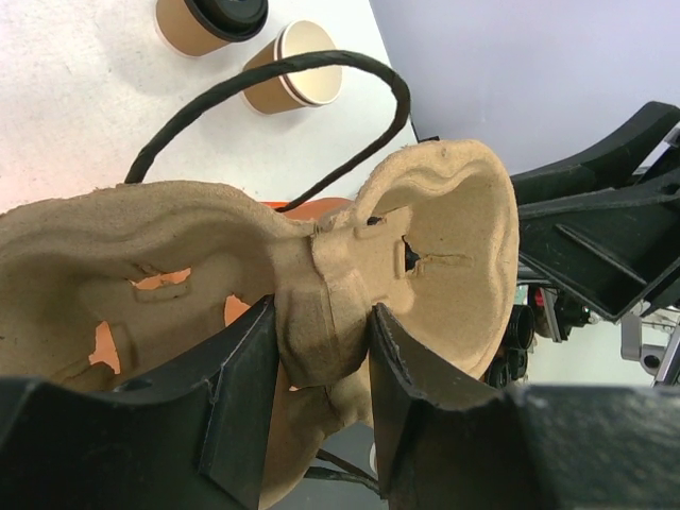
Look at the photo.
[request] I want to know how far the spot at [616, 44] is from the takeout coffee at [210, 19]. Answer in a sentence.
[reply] The distance from the spot at [616, 44] to the takeout coffee at [210, 19] is 54.5 cm.
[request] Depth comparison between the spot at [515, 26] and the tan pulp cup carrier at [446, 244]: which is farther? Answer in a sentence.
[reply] Comparing the spot at [515, 26] with the tan pulp cup carrier at [446, 244], the object at greater depth is the spot at [515, 26].
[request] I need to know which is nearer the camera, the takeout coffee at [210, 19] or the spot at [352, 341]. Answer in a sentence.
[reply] From the camera's viewpoint, the closer of the takeout coffee at [210, 19] and the spot at [352, 341] is the spot at [352, 341].
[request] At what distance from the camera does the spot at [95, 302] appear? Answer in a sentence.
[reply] The spot at [95, 302] lies at roughly 14.4 cm from the camera.
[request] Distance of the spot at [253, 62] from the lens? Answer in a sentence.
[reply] The depth at the spot at [253, 62] is 46.5 cm.
